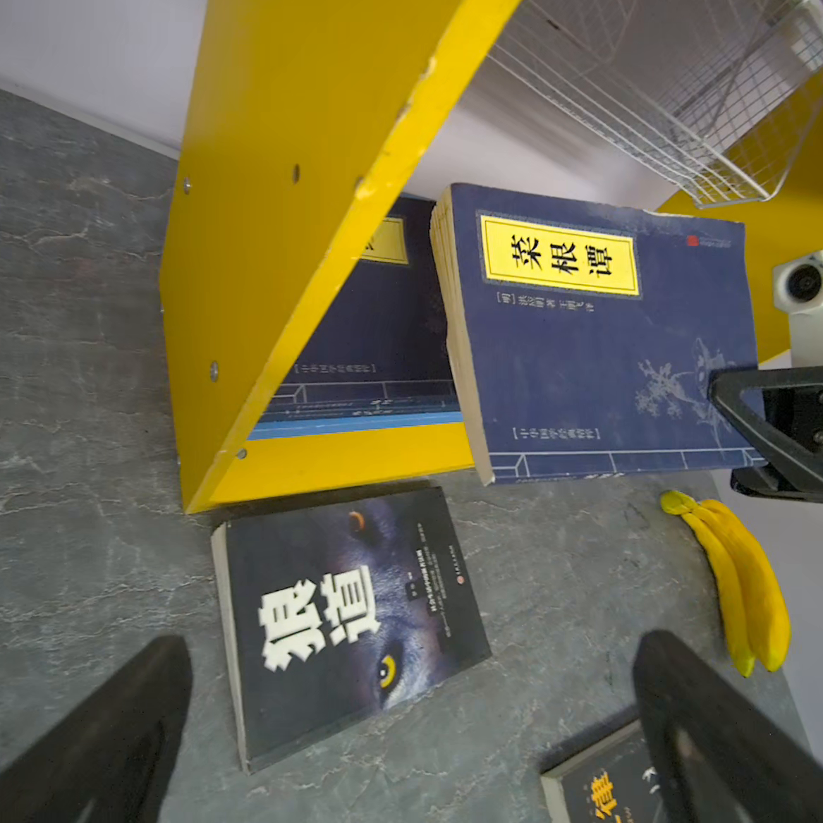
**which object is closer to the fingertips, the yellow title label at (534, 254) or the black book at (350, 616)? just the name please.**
The yellow title label.

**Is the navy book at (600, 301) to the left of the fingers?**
No.

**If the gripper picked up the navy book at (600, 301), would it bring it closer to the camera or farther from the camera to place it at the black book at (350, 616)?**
Farther.

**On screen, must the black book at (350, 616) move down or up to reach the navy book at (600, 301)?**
Up.

